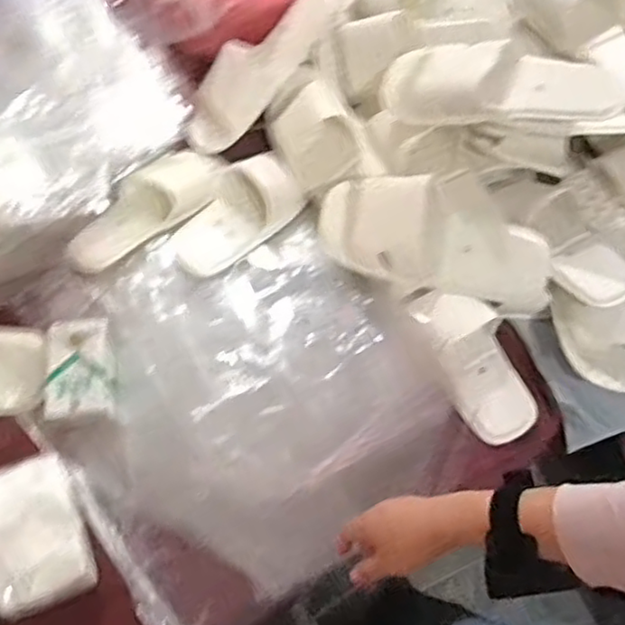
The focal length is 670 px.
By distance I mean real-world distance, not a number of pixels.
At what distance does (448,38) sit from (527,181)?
0.663 feet

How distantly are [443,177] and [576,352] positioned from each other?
249mm

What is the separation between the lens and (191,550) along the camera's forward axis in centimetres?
68.8

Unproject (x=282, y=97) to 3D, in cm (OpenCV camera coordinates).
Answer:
(-3.9, -28.0, 86.6)

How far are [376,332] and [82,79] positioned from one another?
1.607ft

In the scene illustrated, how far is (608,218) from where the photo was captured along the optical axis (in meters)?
0.804

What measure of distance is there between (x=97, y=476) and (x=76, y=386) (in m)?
0.098

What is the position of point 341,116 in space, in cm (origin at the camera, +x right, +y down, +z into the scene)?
(3.6, -24.1, 81.9)

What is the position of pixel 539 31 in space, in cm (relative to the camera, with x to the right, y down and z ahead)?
(27.9, -34.6, 81.8)

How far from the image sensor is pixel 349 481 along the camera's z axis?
2.422 feet

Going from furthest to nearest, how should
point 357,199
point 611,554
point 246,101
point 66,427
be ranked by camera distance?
point 246,101 → point 357,199 → point 66,427 → point 611,554

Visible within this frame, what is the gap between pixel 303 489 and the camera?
0.726 metres

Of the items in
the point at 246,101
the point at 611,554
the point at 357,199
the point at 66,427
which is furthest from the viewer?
the point at 246,101

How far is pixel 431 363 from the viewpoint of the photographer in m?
0.764

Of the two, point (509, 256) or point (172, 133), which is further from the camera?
point (172, 133)

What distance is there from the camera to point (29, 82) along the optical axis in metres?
0.873

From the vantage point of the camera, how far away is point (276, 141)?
33.95 inches

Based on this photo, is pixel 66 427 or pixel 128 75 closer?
pixel 66 427

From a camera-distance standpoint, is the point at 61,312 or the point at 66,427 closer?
the point at 66,427

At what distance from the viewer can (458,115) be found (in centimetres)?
73.3

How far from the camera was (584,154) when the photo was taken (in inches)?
33.28

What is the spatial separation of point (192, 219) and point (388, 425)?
338 mm

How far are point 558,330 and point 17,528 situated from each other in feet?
1.995
